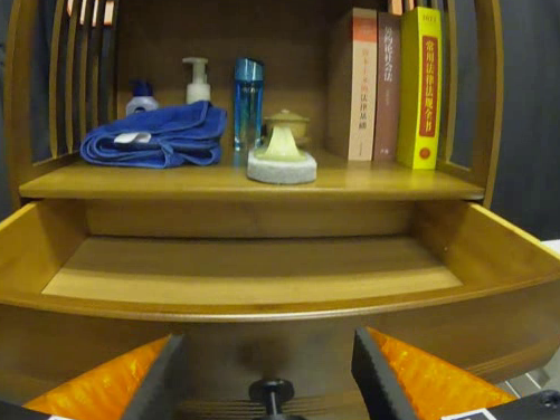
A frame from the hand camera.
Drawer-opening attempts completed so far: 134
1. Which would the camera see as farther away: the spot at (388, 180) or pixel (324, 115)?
pixel (324, 115)
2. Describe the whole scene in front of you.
A wooden cabinet has an open, empty drawer below a shelf. On the shelf are a folded blue cloth, some bottles, a scrubbing brush with a pale handle, and a few upright books on the right. The two orange-padded fingers of the gripper are at the bottom of the view, near the drawer's dark knob.
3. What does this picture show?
It shows a gripper in front of an open, empty wooden drawer, with a cloth, bottles, a brush and books on the shelf above.
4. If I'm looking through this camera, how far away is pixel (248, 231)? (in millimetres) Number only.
497
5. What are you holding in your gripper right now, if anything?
Nothing; only the drawer's knob is near.
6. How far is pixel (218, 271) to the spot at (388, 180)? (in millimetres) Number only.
235
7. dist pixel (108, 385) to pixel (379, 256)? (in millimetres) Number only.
417
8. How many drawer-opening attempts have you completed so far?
I have completed 134 drawer-opening attempts so far.
